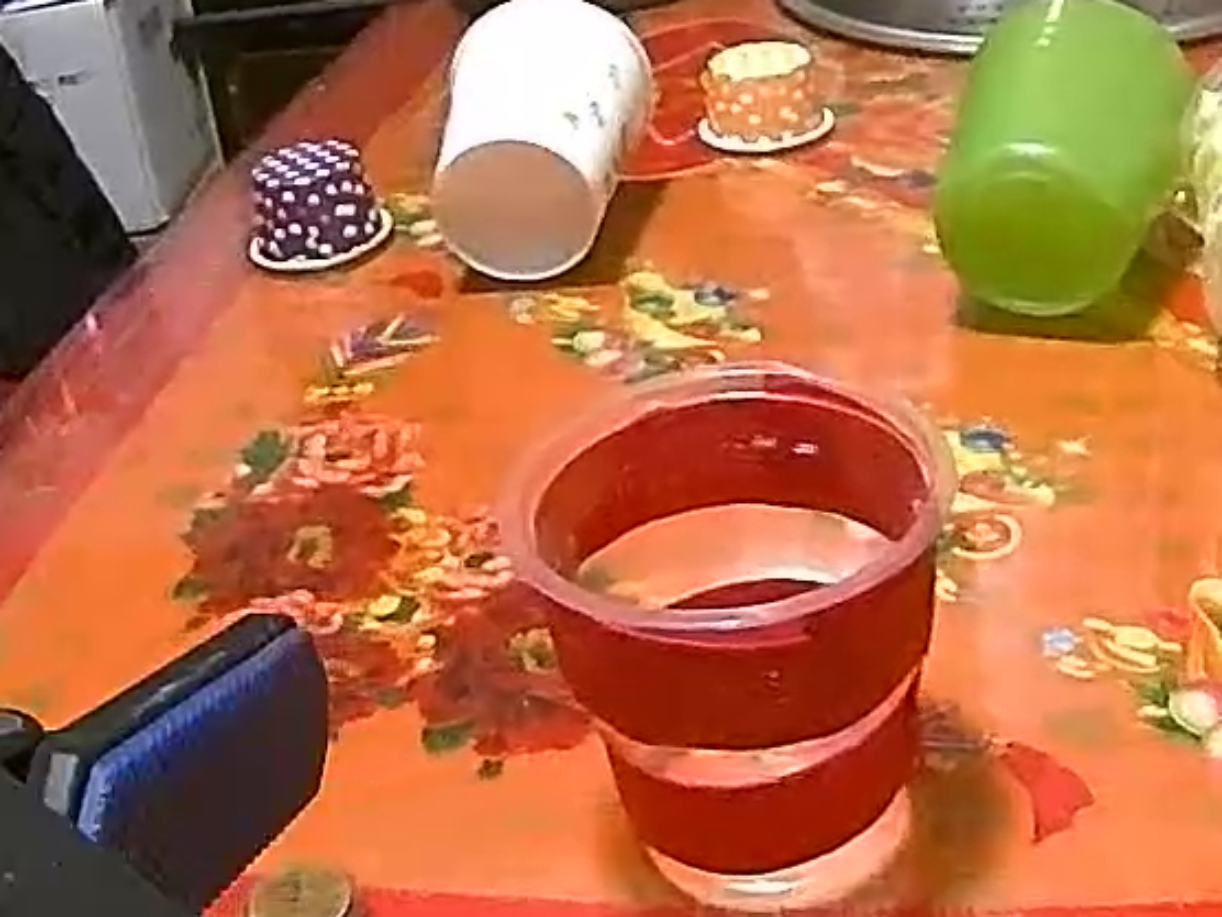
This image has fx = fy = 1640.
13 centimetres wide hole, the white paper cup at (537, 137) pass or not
Yes
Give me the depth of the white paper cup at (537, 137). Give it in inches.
About 18.8 inches
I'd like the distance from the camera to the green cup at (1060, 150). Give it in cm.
About 43.5 centimetres
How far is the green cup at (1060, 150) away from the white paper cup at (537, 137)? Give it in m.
About 0.155 metres
